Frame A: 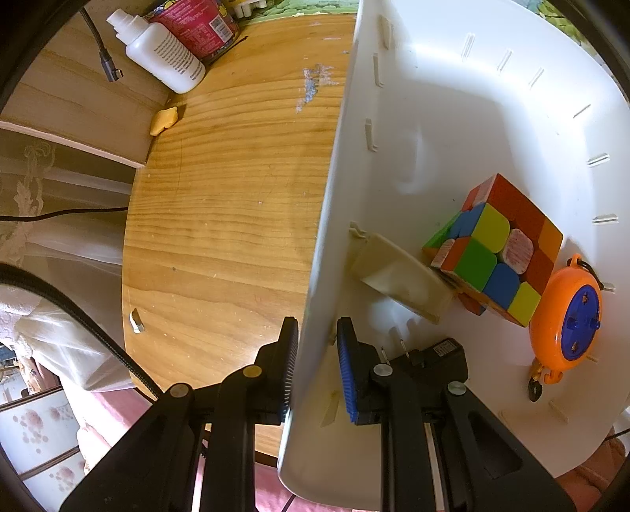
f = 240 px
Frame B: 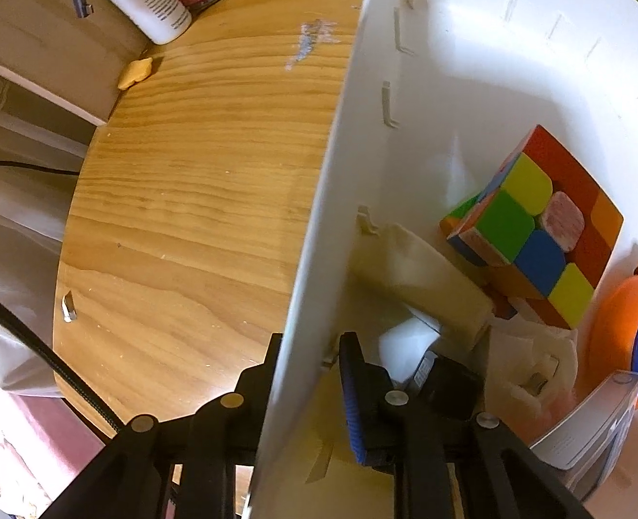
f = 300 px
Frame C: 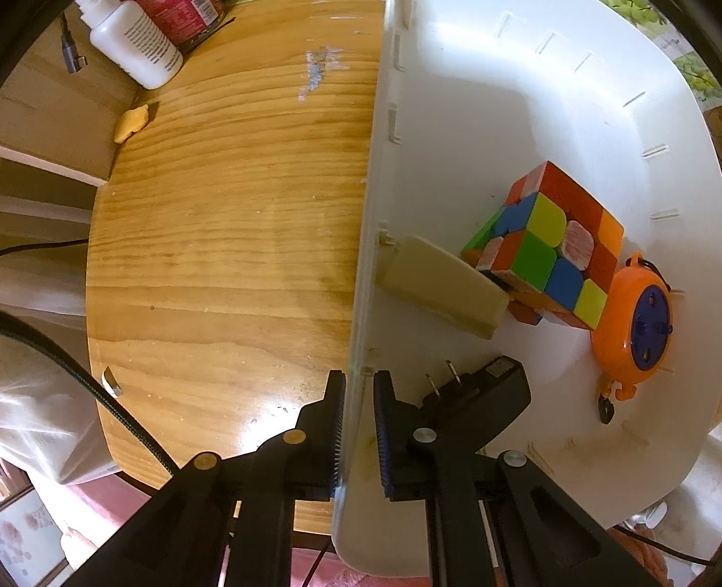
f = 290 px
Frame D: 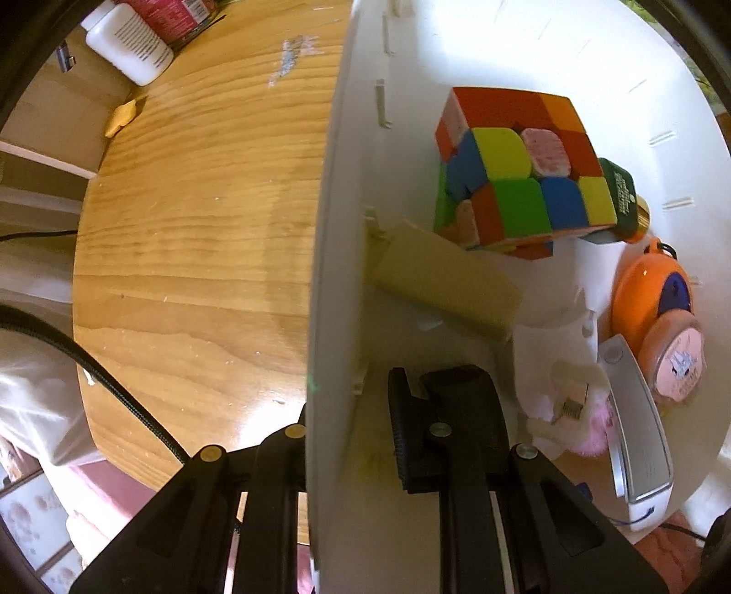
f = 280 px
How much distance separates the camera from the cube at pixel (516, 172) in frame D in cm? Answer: 7.5 centimeters
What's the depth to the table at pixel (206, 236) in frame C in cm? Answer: 18.3 centimeters
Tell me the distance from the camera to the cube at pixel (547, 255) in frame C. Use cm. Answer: 11.0 centimeters
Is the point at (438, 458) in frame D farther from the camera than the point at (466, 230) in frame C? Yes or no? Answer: no
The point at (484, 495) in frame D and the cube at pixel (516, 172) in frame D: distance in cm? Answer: 9.4 centimeters
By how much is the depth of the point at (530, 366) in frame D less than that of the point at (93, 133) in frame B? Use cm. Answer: 12.9 centimeters
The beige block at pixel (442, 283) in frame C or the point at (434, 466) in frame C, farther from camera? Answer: the beige block at pixel (442, 283) in frame C
